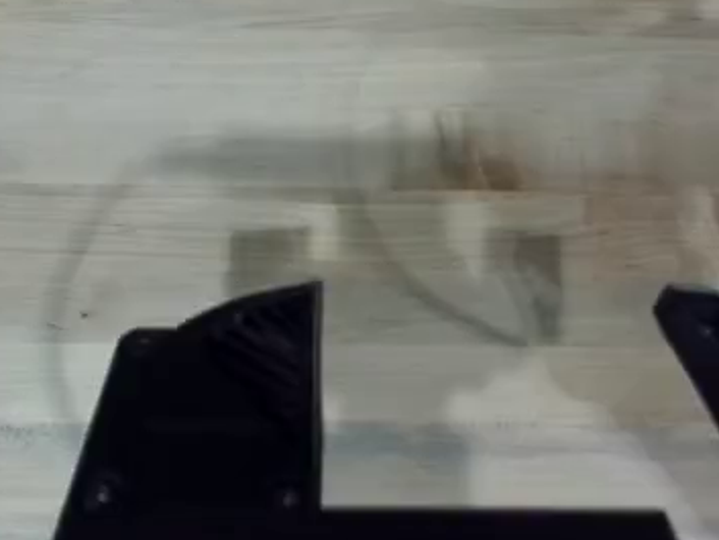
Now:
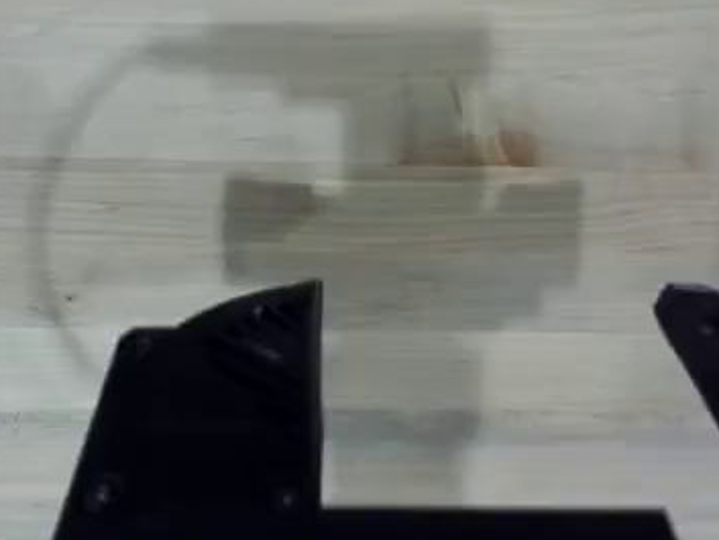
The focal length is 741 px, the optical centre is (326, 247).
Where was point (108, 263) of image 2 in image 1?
[122, 282]
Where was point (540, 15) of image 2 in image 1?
[514, 55]
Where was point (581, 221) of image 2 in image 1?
[560, 240]
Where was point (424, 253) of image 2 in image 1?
[416, 271]
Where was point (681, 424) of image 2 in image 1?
[665, 435]
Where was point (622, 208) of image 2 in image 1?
[597, 229]
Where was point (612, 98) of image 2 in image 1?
[582, 129]
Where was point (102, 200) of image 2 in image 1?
[118, 223]
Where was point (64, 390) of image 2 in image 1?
[78, 405]
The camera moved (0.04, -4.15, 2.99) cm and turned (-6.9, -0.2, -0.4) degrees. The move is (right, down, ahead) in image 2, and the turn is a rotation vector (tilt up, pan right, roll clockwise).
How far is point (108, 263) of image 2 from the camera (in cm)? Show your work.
Same point in image 1: (122, 282)
Lens distortion: small
Corrected for the turn = (122, 282) rotated by (6.9, 0.2, 0.4) degrees = (125, 191)
Parallax in y = 191 - 263 = -72 px
Pixels from centre = 191 - 247 = -56 px
Depth = (focal length * move down - pixels from centre * move ahead) / parallax = (741 * (-4.15) - (-56) * 2.99) / (-72) = (-3075.15 - (-167.44)) / (-72) = -2907.71 / (-72) = 40.4 cm
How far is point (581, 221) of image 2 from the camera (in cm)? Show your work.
Same point in image 1: (560, 240)
Lens distortion: small
Corrected for the turn = (560, 240) rotated by (6.9, 0.2, 0.4) degrees = (565, 152)
Parallax in y = 152 - 221 = -69 px
Pixels from centre = 152 - 247 = -95 px
Depth = (focal length * move down - pixels from centre * move ahead) / parallax = (741 * (-4.15) - (-95) * 2.99) / (-69) = (-3075.15 - (-284.05)) / (-69) = -2791.1 / (-69) = 40.5 cm
